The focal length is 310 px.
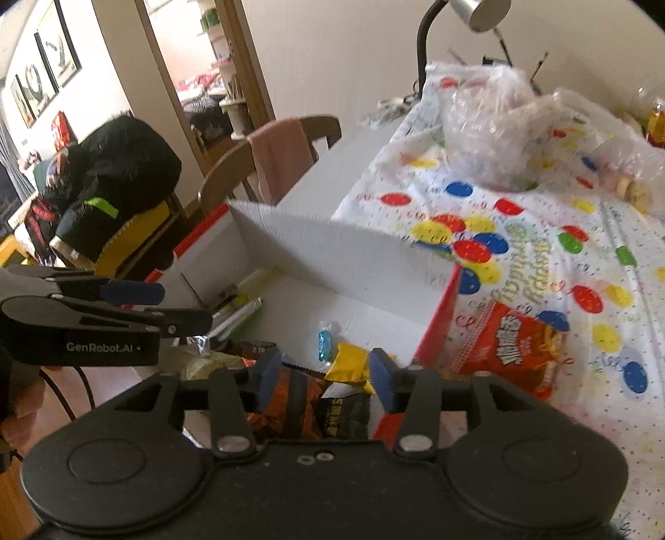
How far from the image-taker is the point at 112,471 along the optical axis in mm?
39

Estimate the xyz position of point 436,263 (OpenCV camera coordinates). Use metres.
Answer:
(0.092, -0.015, 0.246)

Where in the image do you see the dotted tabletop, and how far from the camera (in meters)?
(582,258), 0.323 meters

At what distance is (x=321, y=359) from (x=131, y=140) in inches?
68.97

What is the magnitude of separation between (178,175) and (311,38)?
1285 millimetres

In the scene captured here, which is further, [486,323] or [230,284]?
[230,284]

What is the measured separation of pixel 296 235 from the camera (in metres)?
0.336

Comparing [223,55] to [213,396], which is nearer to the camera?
[213,396]

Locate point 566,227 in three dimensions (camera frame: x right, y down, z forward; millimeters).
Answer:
(368, -83, 364)

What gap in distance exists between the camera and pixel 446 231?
407mm

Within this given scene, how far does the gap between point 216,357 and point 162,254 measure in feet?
5.817

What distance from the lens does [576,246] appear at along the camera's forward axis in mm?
335

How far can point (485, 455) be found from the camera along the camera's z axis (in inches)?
1.92

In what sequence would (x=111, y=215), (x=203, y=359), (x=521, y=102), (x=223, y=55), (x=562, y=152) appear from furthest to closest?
(x=223, y=55), (x=111, y=215), (x=562, y=152), (x=521, y=102), (x=203, y=359)

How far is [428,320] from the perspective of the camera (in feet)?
1.013

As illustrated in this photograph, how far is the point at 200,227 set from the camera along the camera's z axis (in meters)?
0.338

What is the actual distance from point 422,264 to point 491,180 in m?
0.303

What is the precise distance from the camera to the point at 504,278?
33.7 cm
